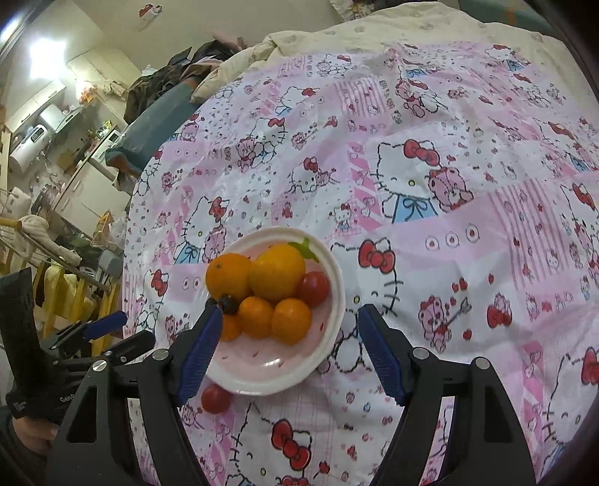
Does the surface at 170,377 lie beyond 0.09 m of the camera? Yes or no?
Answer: No.
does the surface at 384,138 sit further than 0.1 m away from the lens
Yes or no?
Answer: Yes.
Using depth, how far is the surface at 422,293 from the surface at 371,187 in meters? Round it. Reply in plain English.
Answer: Taking depth into account, the surface at 422,293 and the surface at 371,187 are 0.14 m apart.
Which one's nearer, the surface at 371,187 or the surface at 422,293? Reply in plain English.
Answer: Between the surface at 371,187 and the surface at 422,293, the one more in the foreground is the surface at 422,293.
